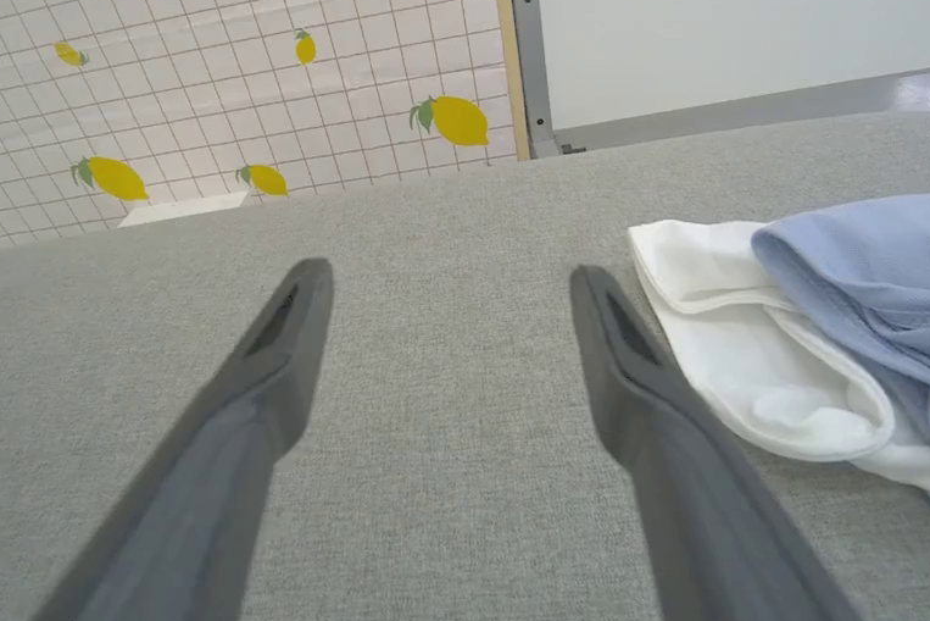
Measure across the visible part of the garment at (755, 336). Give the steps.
Real size ≈ 12.8 cm
Opposite edges: (652, 223), (878, 473)
Size in pixels = √((878 − 652)² + (473 − 223)²) = 337 px
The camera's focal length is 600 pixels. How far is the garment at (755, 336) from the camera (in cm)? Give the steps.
Depth = focal length × real size / size in pixels = 600 × 12.8 / 337 = 22.8 cm
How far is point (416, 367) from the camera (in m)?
0.274
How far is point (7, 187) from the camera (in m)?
1.054
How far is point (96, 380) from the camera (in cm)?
31.0
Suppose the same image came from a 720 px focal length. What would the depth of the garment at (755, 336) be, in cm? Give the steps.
Depth = focal length × real size / size in pixels = 720 × 12.8 / 337 = 27.3 cm
